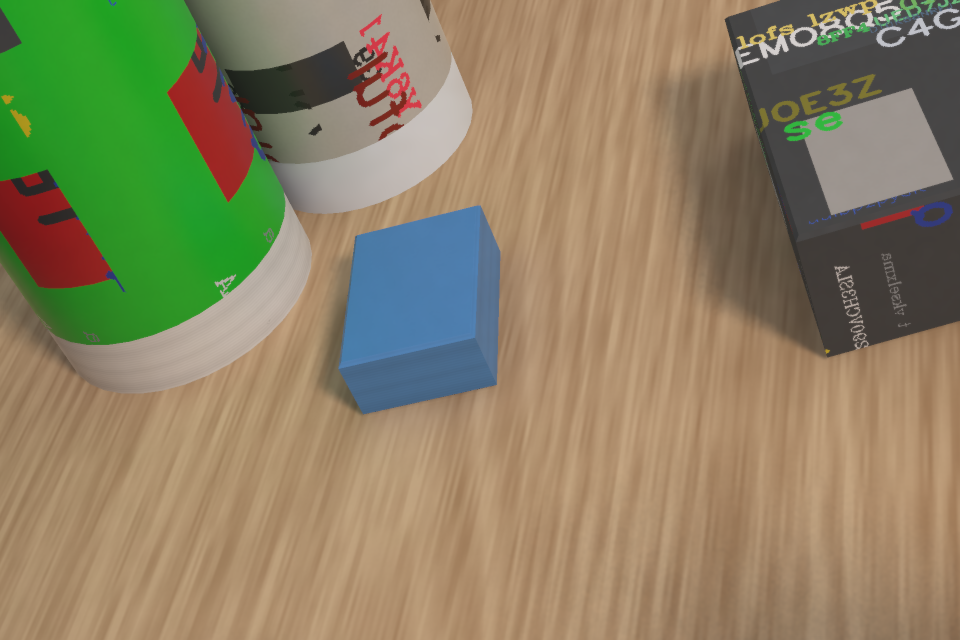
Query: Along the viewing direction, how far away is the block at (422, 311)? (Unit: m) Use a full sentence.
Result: The block at (422, 311) lies at roughly 0.319 m from the camera.
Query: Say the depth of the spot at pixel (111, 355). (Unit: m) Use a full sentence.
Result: Seen from the camera, the spot at pixel (111, 355) lies at a depth of 0.346 m.
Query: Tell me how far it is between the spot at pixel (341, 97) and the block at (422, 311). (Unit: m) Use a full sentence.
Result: Measured in 3D, the distance from the spot at pixel (341, 97) to the block at (422, 311) is 0.062 m.
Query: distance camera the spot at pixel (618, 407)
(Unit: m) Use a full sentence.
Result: The distance between the lens and the spot at pixel (618, 407) is 0.304 m.
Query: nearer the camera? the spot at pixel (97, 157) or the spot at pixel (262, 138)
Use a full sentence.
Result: Between the spot at pixel (97, 157) and the spot at pixel (262, 138), the one more in the foreground is the spot at pixel (97, 157).
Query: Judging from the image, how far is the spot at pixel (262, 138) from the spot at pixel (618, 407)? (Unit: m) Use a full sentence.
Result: The vector from the spot at pixel (262, 138) to the spot at pixel (618, 407) has a length of 0.113 m.
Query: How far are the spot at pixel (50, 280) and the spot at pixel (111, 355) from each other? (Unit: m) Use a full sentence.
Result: The distance from the spot at pixel (50, 280) to the spot at pixel (111, 355) is 0.022 m.
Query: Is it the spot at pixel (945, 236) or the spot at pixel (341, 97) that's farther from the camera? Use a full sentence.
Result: Of the spot at pixel (945, 236) and the spot at pixel (341, 97), the one with the larger depth is the spot at pixel (341, 97).
